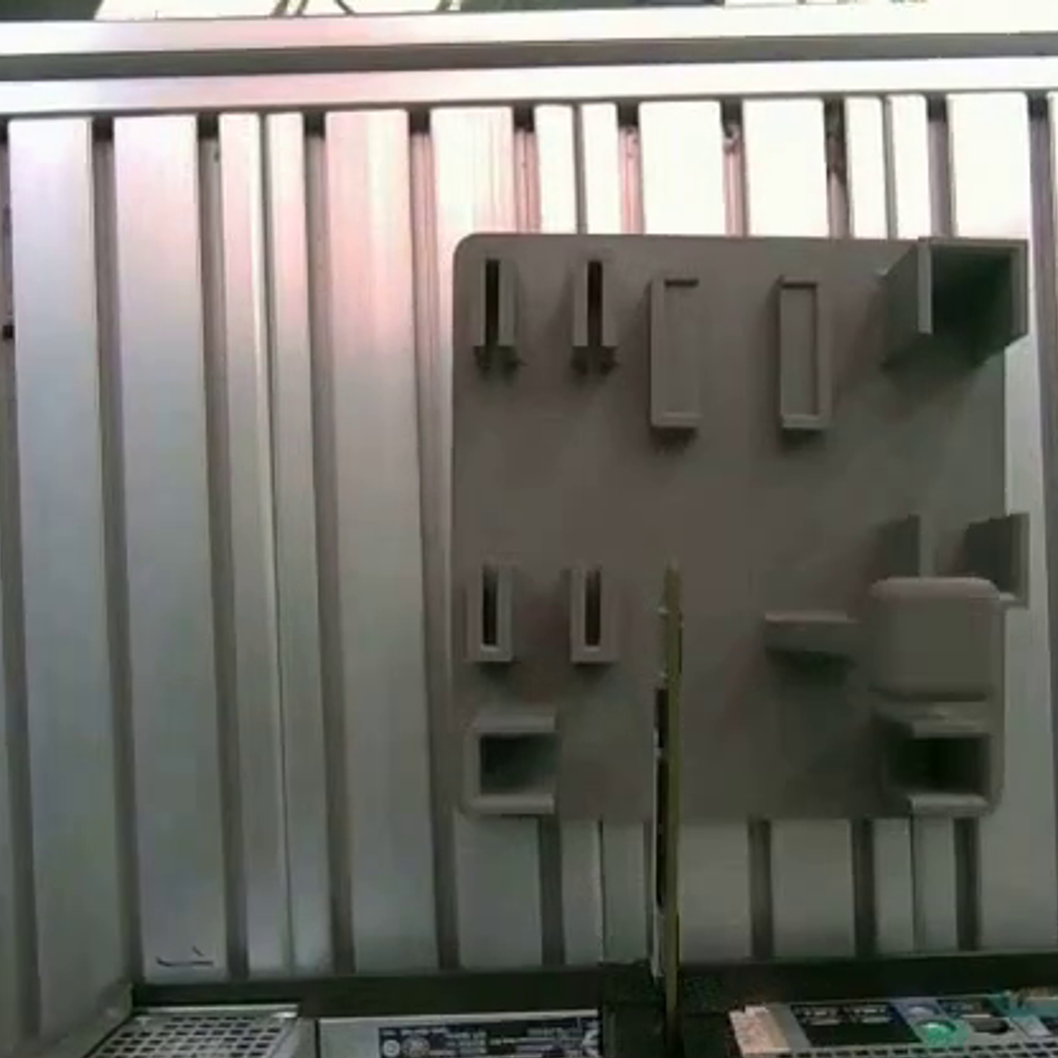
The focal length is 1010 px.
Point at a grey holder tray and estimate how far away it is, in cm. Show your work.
Location: (759, 413)
Opposite edges: (737, 821), (741, 241)
Span in the image = √((741 - 737)² + (821 - 241)²) = 580 px
Real span ≈ 21.6 cm
Depth = focal length × real span / span in the image = 1010 × 21.6 / 580 = 37.6 cm
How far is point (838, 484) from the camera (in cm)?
37.5
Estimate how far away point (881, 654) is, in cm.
24.1
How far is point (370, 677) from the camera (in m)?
0.377
